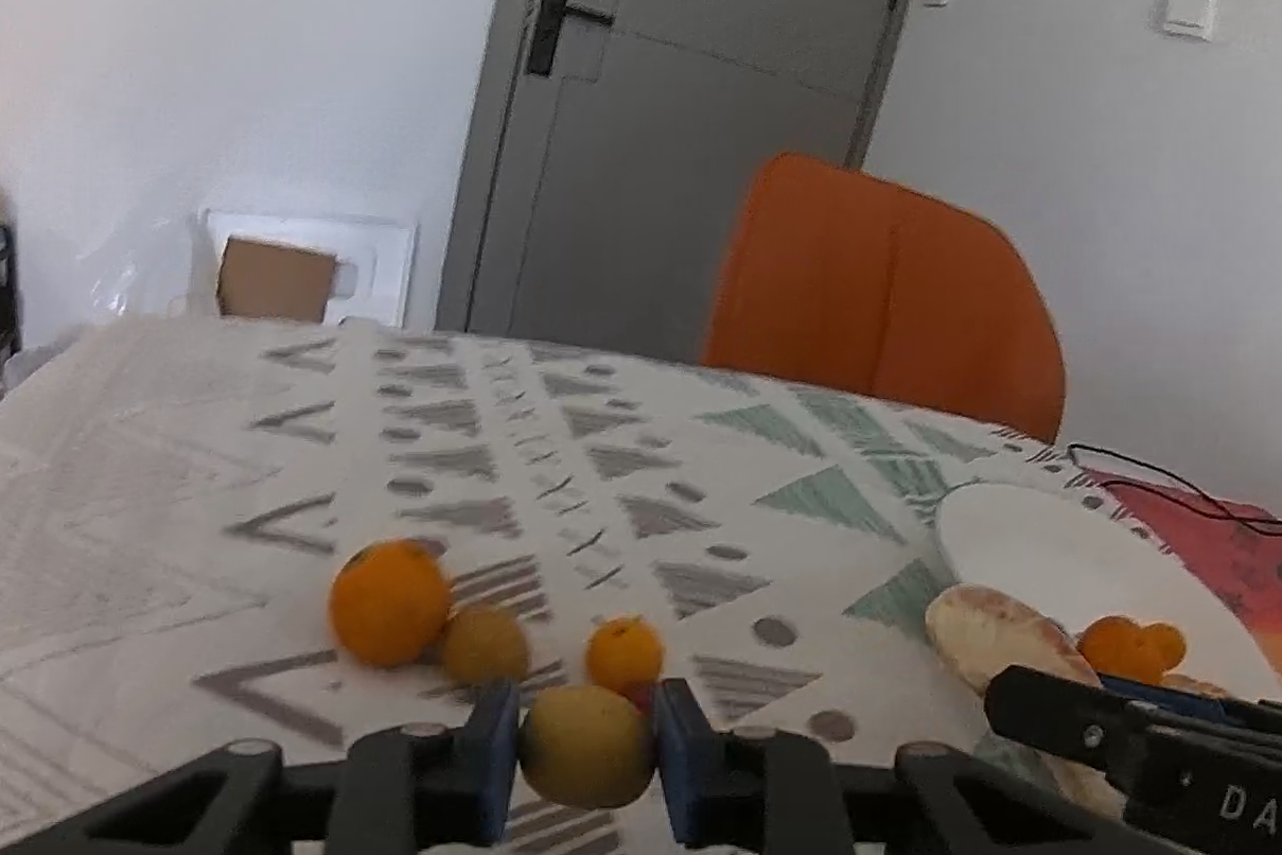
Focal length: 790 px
**Question:** Tell me: is the yellow round fruit at <485, 646> closer to or farther from the camera than the plate at <1045, 551>?
(A) farther
(B) closer
**Answer:** B

**Question:** To end up at the orange at <390, 598>, should the plate at <1045, 551> be nudged left or right?
(A) left
(B) right
**Answer:** A

**Question:** On the image's horizontal axis, does the yellow round fruit at <485, 646> fall left or right of the plate at <1045, 551>?
(A) left
(B) right
**Answer:** A

**Question:** Does the plate at <1045, 551> lie farther from the camera than the orange at <390, 598>, or closer to it?
(A) farther
(B) closer
**Answer:** A

